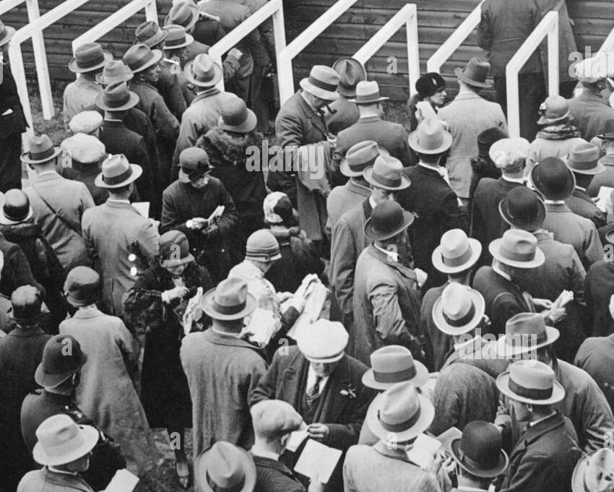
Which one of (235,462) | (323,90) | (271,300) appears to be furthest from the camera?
(323,90)

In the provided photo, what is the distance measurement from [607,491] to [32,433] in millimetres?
3260

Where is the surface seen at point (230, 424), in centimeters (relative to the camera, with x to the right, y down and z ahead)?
(-45, 106, 818)

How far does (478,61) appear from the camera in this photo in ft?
34.3

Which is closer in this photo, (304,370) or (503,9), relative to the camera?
(304,370)

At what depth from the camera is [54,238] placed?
31.9 feet

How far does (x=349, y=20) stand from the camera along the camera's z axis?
47.0ft

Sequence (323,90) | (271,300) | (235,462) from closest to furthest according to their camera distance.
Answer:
(235,462)
(271,300)
(323,90)

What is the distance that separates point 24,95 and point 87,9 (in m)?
2.72

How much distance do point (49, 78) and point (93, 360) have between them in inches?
296

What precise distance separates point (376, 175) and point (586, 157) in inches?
58.4

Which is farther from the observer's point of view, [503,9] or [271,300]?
[503,9]

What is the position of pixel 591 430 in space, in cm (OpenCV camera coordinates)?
(158, 102, 762)

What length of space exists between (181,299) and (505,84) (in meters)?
5.14

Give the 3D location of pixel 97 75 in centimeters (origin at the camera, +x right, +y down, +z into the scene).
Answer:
(-178, -145, 1153)

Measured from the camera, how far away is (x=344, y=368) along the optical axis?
782 centimetres

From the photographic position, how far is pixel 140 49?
1118 centimetres

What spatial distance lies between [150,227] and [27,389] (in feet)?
5.15

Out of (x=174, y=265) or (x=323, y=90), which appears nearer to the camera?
(x=174, y=265)

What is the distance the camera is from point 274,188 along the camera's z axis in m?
10.8

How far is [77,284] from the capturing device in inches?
327

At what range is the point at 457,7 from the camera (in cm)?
1372

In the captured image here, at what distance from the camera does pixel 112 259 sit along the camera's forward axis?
9.38m
